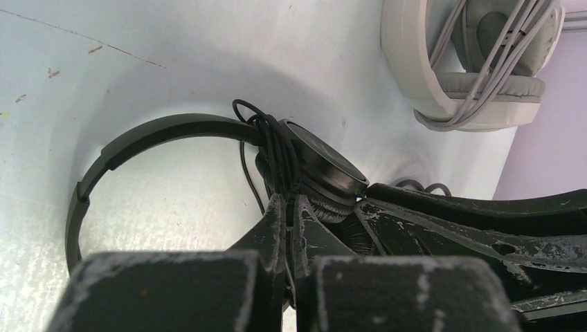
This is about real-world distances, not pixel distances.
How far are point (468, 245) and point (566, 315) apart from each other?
44 mm

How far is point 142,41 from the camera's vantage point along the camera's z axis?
0.465 ft

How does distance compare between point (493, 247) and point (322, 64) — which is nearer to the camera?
point (493, 247)

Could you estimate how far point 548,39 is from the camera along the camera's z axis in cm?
26.8

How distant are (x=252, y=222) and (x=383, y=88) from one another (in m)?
0.17

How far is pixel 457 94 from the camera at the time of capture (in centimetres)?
26.5

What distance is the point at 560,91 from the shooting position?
0.62 meters

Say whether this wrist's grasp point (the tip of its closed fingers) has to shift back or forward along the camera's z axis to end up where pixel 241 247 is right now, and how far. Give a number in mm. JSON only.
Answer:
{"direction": "back", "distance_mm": 66}

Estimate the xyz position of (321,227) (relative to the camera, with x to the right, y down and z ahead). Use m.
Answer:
(0.009, 0.021, 0.103)

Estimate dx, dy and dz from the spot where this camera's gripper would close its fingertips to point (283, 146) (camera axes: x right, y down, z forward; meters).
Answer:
(-0.004, -0.029, 0.009)

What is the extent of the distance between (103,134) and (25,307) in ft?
0.29

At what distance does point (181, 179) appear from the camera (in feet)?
0.57

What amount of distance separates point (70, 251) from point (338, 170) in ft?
0.46

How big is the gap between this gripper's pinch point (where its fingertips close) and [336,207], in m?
0.04

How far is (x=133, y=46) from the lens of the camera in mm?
140

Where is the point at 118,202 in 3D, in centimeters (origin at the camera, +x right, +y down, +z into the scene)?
(-9.2, 1.8, 15.3)

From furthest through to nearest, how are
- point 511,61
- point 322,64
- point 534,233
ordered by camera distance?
1. point 511,61
2. point 322,64
3. point 534,233

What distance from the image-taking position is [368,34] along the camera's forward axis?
0.25 meters

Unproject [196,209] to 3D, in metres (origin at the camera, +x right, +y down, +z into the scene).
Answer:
(-0.061, 0.026, 0.184)

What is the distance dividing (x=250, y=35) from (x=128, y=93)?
7.7cm

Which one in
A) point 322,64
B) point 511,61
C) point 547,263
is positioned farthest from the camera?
point 511,61

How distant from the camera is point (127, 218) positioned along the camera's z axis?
15.8 centimetres

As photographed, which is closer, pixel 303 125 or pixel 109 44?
pixel 109 44

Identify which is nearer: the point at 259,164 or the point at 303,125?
the point at 259,164

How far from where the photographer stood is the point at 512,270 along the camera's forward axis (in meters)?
0.14

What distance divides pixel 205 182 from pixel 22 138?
86mm

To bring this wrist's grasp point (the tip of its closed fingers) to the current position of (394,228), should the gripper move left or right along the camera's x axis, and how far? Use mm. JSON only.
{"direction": "right", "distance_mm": 61}
